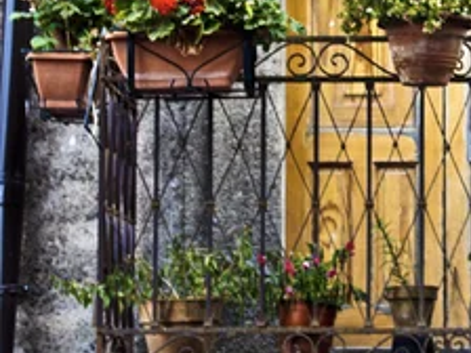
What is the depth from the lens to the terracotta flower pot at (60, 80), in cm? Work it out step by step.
Edge pixels: (60, 51), (60, 117)
Real size across the line of sight: about 20.1 cm
Apparent size = 117 - 51 = 66 px
Focal length: about 3220 px
Distance from the camera = focal length * real size / apparent size = 3220 * 20.1 / 66 = 980.6 cm
